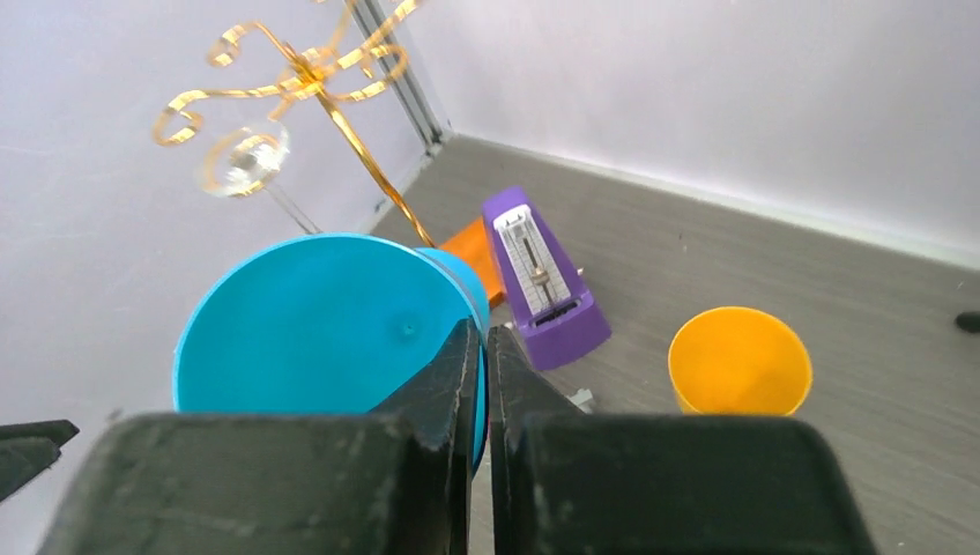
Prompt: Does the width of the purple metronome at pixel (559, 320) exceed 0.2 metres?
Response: No.

